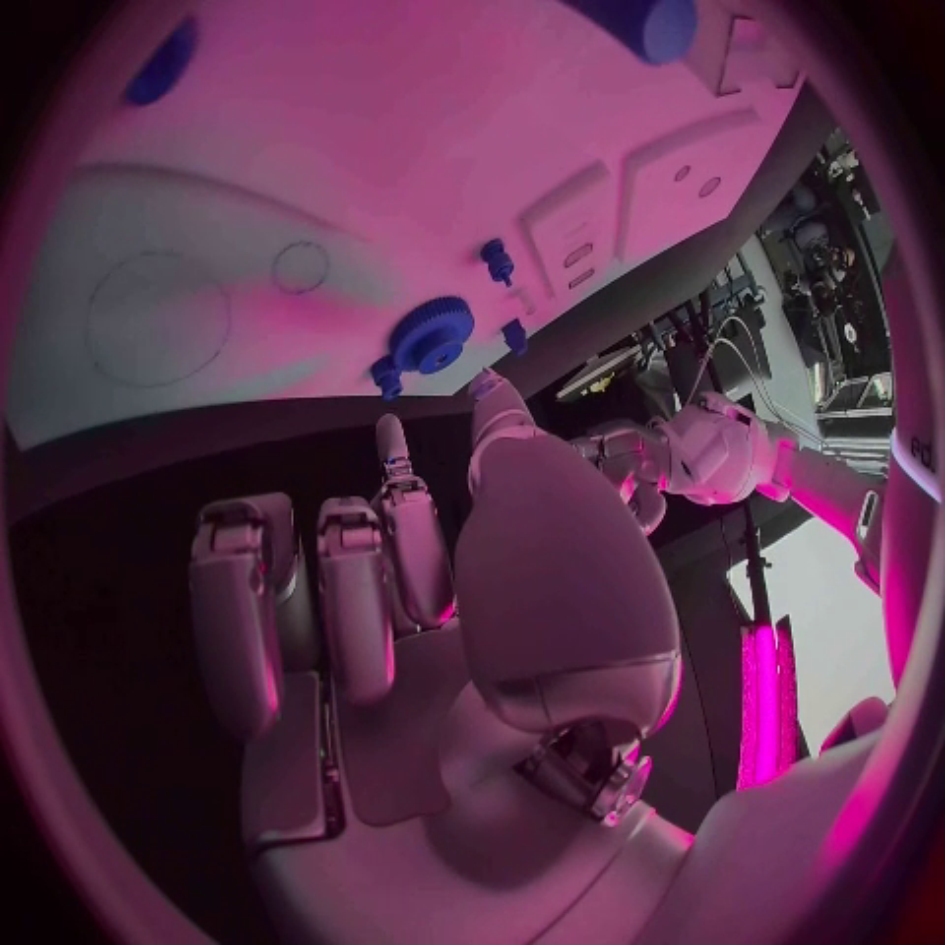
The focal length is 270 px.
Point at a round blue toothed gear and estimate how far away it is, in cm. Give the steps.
Pixel: (428, 339)
Endpoints: (396, 363), (469, 309)
Span in the image = sqrt((469 - 396)^2 + (363 - 309)^2) = 91 px
True span ≈ 5.6 cm
Depth = focal length * true span / span in the image = 270 * 5.6 / 91 = 16.6 cm
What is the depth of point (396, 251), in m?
0.102
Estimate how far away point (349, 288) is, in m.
0.107
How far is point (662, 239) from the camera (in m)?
0.164
